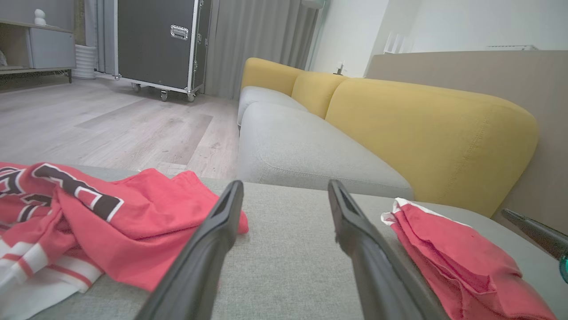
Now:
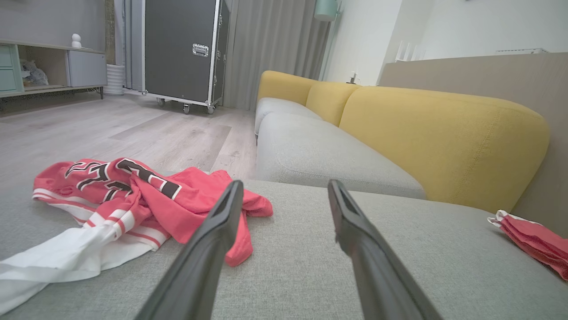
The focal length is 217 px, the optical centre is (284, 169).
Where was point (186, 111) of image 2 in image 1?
[164, 98]
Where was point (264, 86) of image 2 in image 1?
[248, 74]
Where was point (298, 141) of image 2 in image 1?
[283, 134]
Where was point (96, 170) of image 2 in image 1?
[5, 179]
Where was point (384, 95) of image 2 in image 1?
[372, 88]
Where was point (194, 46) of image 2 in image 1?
[172, 28]
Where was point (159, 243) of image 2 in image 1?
[90, 282]
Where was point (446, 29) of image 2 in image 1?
[435, 22]
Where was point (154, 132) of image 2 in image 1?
[127, 121]
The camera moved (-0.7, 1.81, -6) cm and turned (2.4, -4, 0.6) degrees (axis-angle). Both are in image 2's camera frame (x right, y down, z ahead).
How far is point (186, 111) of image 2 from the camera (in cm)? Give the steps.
In image 1: (164, 98)
Lens distortion: small
Corrected for the turn = (164, 98) rotated by (-2.4, 4, -0.6) degrees = (184, 111)
Shift in x = 184 − 186 = -2 px, too small to triangulate
Depth ≈ 245.2 cm
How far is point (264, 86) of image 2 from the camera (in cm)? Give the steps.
In image 1: (248, 74)
Lens distortion: small
Corrected for the turn = (248, 74) rotated by (-2.4, 4, -0.6) degrees = (263, 86)
Shift in x = 263 − 264 = -1 px, too small to triangulate
Depth ≈ 274.0 cm
